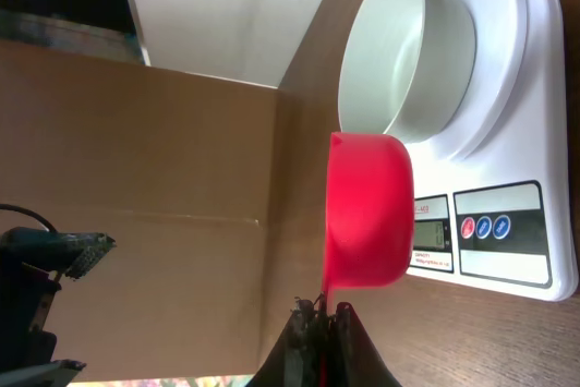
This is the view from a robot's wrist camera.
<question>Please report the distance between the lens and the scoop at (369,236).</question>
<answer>10.4 centimetres</answer>
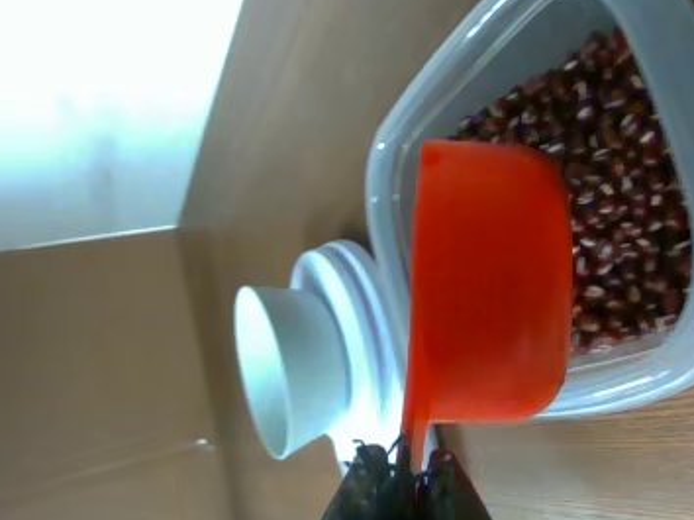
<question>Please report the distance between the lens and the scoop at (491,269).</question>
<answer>10.9 centimetres</answer>
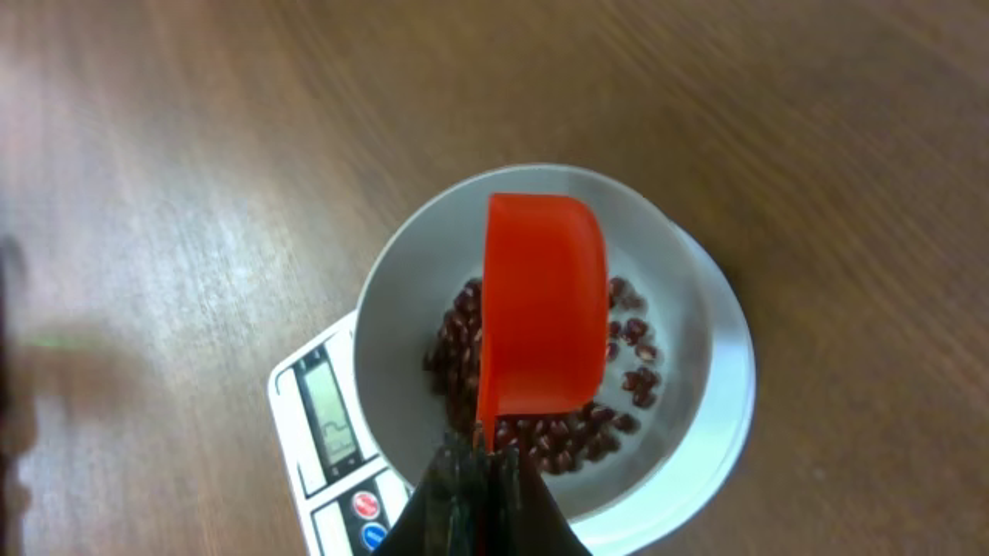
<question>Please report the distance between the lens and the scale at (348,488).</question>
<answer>23.4 centimetres</answer>
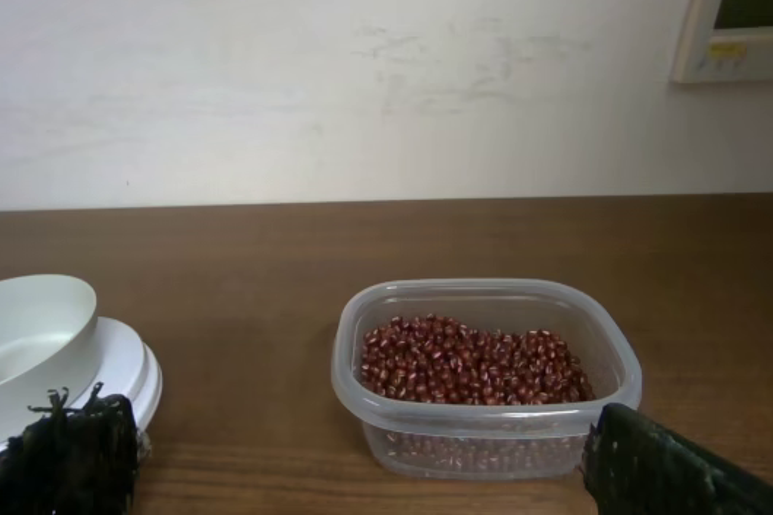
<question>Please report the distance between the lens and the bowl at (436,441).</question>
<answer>24.0 centimetres</answer>
